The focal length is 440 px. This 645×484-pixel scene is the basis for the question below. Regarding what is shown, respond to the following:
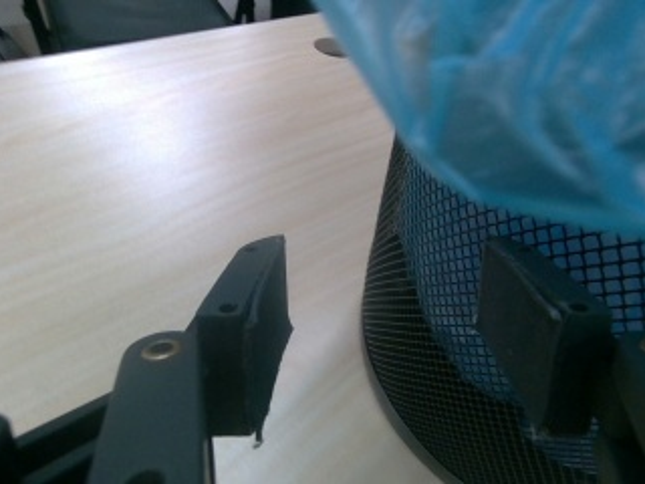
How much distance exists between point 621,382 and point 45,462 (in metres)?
0.084

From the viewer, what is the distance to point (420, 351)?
0.181 metres

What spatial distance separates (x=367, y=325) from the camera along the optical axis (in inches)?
8.72

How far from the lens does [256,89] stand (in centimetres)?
39.6

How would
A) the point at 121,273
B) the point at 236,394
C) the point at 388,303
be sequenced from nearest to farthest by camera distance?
the point at 236,394, the point at 388,303, the point at 121,273

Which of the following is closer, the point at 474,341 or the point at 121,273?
the point at 474,341

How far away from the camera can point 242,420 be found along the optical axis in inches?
3.09

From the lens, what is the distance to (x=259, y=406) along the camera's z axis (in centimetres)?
8.3

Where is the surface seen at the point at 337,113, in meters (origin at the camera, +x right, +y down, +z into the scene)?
(0.014, -0.113, 0.387)

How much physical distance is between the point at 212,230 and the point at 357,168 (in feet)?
0.410

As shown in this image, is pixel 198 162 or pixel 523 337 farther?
pixel 198 162

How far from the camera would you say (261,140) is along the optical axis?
345mm

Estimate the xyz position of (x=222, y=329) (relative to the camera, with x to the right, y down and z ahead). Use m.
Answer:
(-0.017, 0.015, 0.075)

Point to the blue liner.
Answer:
(571, 111)

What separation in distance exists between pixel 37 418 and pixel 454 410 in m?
0.176

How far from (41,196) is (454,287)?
256 millimetres

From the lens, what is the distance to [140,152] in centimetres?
31.7

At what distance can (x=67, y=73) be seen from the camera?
0.375 metres
